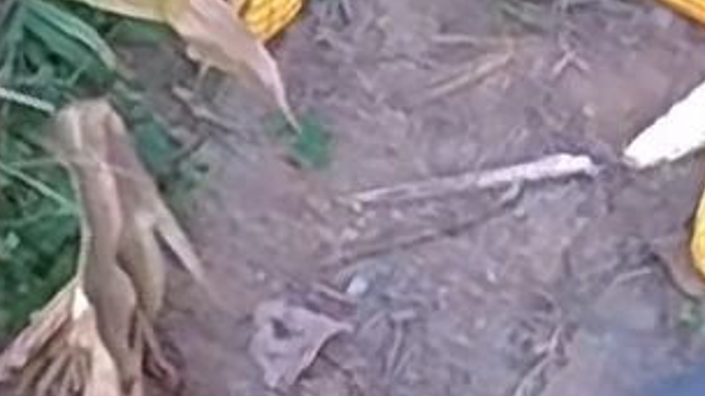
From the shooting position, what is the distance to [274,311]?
1.216m

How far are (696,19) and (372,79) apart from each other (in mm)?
310

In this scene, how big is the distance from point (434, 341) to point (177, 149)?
268mm

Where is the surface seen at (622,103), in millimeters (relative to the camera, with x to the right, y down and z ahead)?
(235, -82, 1380)

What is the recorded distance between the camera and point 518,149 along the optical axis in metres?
1.339

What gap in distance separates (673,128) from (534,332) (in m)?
0.243

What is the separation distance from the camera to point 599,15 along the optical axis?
142.6cm

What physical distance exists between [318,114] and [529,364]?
0.989 ft

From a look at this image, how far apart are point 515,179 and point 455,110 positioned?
89 millimetres

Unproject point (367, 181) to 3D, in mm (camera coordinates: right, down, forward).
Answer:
(13, -13, 1322)

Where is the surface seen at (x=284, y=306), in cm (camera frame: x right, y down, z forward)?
(-5.1, 8.2, 122.2)

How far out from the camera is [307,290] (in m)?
1.245

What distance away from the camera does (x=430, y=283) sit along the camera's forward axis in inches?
49.47

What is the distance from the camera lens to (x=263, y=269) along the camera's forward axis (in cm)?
124.4

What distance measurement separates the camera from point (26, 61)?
126.9cm

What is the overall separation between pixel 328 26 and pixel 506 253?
280 mm

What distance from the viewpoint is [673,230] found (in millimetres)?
1295

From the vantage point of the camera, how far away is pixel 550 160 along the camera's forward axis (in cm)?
132.7
